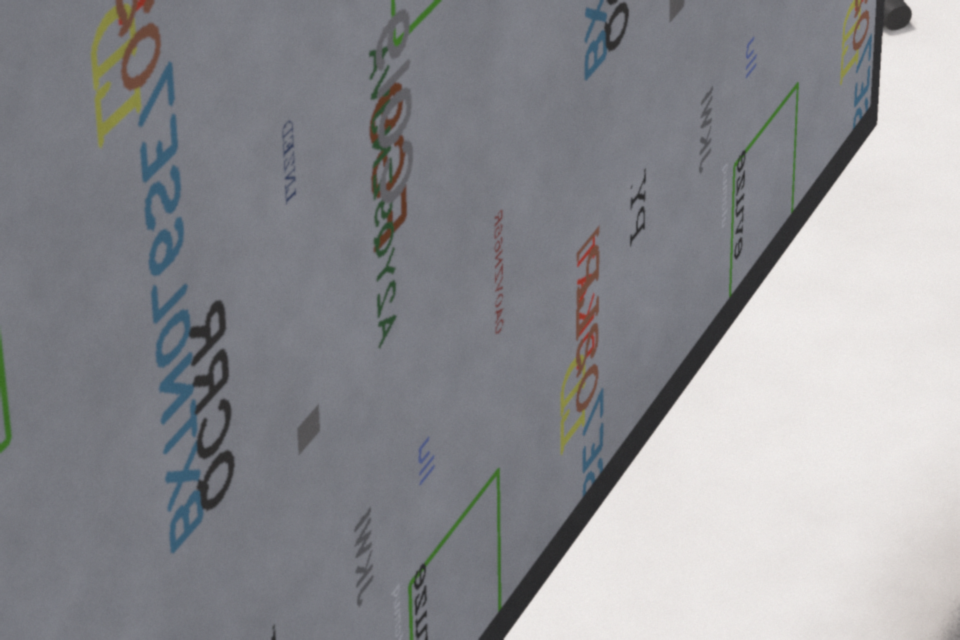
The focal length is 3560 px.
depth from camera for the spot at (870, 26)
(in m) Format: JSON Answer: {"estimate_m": 0.963}
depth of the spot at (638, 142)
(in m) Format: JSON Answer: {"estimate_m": 0.812}
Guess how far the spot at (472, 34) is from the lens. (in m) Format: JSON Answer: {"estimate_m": 0.707}
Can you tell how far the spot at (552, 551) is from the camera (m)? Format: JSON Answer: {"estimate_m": 0.825}
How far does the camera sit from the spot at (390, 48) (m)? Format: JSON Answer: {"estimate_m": 0.671}
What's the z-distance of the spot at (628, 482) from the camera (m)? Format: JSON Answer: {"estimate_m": 1.078}
